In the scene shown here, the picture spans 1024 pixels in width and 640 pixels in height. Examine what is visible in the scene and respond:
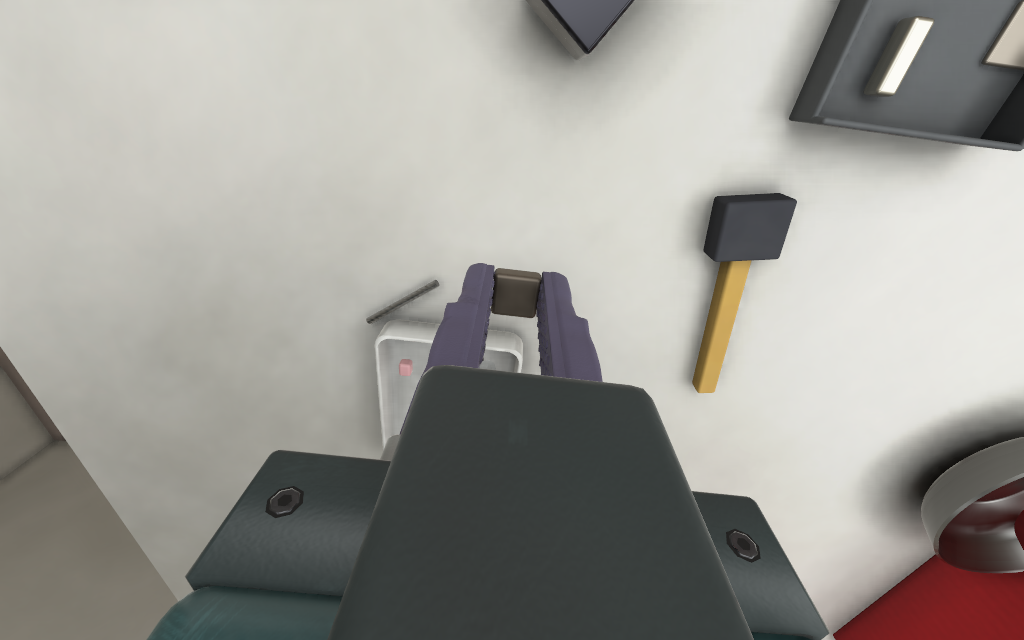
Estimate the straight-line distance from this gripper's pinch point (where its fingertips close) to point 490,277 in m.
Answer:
0.019

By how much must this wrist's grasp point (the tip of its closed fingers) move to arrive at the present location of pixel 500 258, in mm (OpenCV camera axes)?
(-9, -25, 79)

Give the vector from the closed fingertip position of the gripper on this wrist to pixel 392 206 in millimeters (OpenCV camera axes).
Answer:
(-74, -54, 63)

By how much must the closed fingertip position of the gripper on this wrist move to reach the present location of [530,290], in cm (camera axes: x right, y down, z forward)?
(0.6, 0.3, -0.8)

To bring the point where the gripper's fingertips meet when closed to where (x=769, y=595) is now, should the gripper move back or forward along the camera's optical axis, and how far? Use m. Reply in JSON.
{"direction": "back", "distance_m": 0.117}

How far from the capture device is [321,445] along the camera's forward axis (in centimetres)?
34.3

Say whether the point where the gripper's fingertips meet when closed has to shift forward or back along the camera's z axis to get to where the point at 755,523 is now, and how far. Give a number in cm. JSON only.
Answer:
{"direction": "back", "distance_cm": 10.8}

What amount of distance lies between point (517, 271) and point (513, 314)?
19 mm

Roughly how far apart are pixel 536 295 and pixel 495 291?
17 millimetres

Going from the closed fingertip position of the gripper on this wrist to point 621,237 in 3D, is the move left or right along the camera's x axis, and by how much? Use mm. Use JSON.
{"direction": "right", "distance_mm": 66}

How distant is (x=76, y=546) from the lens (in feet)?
3.832

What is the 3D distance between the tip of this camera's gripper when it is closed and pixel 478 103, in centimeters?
10.7

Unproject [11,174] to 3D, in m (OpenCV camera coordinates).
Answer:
(-0.298, -0.087, 0.227)

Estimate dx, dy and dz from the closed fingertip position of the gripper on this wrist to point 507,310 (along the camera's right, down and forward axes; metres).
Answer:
(-0.004, 0.011, -0.003)

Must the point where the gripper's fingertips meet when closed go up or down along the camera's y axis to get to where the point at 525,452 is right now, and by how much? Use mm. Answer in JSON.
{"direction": "down", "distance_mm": 29}

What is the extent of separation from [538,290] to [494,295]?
0.019m

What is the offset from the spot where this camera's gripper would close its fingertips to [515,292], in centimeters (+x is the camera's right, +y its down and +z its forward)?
(0.0, 0.4, -0.7)

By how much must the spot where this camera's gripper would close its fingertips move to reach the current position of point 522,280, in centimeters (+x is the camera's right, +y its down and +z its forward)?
(0.2, -0.1, -1.0)

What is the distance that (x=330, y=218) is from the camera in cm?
23.6

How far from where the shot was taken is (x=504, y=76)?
0.642 feet
